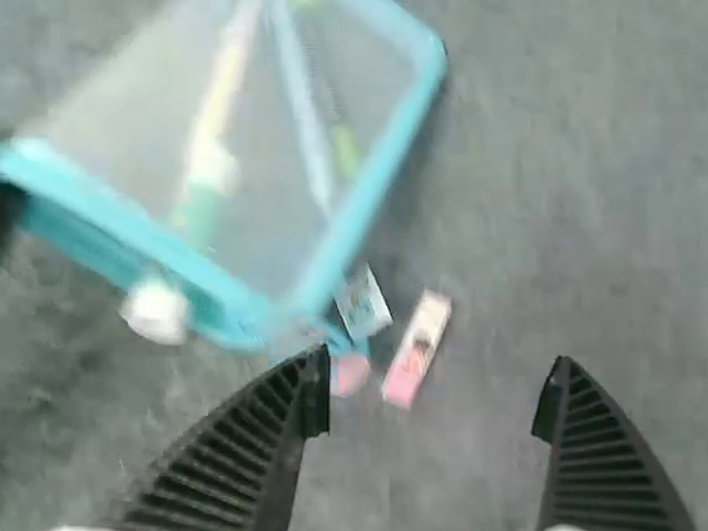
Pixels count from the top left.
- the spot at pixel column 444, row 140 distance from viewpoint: 32.3 centimeters
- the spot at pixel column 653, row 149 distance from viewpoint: 33.9 centimeters
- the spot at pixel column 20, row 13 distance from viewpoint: 30.2 centimeters
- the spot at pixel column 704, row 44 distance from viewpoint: 35.2 centimeters
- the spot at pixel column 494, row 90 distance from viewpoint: 33.1 centimeters
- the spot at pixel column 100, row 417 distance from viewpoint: 28.0 centimeters
